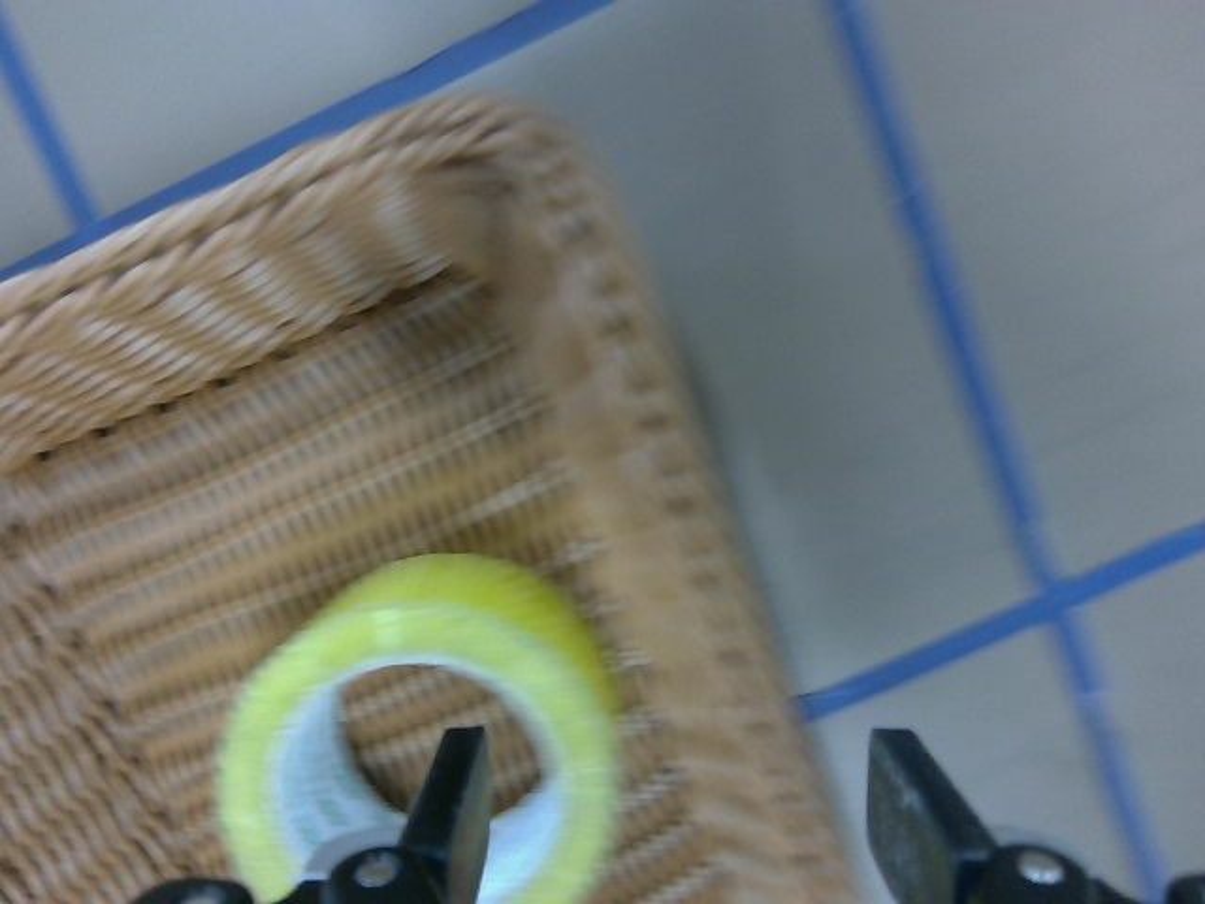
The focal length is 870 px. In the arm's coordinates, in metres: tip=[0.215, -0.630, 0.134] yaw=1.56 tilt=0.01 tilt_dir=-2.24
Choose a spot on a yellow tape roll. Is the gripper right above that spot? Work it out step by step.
Yellow tape roll: pixel (479, 616)
Where the gripper would land: (656, 621)
Offset right in the picture ≈ -0.048 m
Offset up in the picture ≈ 0.007 m
Picture right, in the arm's axes = (cos(yaw), sin(yaw)) = (cos(1.56), sin(1.56)) = (0.011, 1.000)
Picture up, in the arm's axes = (-sin(yaw), cos(yaw)) = (-1.000, 0.011)
Move = offset right * picture right + offset up * picture up = -0.048 * (0.011, 1.000) + 0.007 * (-1.000, 0.011) = (-0.008, -0.048) m
Target = tip + move = (0.215, -0.630) + (-0.008, -0.048) = (0.207, -0.678) m
Length of the move = sqrt((-0.008)^2 + (-0.048)^2) = 0.049 m
Lined up (within 0.02 m)? 0.049 >= 0.02, so no
